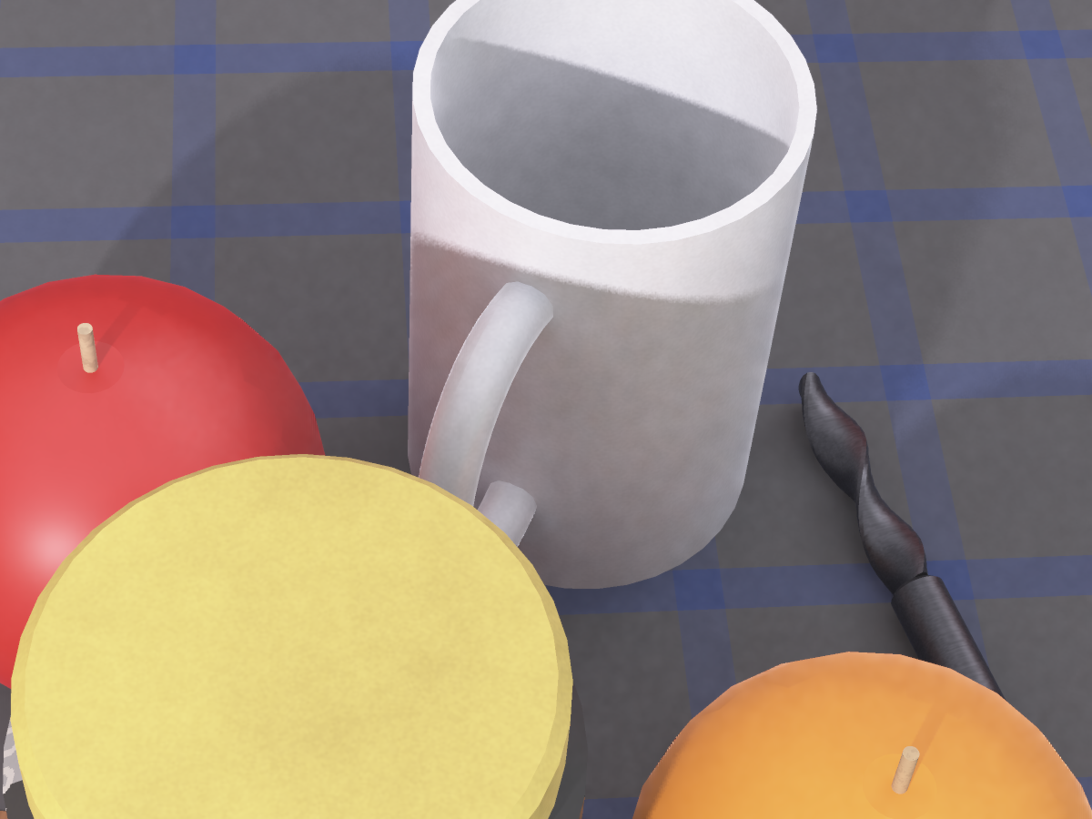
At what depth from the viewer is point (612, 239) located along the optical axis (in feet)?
1.301

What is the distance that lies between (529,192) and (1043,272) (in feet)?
0.406

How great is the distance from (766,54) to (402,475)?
5.13 inches

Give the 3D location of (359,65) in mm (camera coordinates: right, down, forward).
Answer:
(-42, -78, 560)

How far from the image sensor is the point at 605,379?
424mm

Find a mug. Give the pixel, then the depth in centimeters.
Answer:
(591, 307), 40.9 centimeters

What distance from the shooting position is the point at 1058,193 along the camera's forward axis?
547 mm

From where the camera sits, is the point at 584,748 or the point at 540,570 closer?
the point at 584,748

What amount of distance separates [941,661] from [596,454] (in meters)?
0.078

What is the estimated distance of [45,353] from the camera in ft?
1.362

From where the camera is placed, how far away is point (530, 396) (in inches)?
17.01

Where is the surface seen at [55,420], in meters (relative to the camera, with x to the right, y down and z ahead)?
(-0.081, 0.002, 0.407)

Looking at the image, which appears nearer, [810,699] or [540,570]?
[810,699]

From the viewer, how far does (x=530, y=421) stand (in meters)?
0.438

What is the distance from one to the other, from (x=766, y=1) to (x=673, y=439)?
6.79 inches

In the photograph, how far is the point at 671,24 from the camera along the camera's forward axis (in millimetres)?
444

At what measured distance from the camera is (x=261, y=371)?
42.8 cm
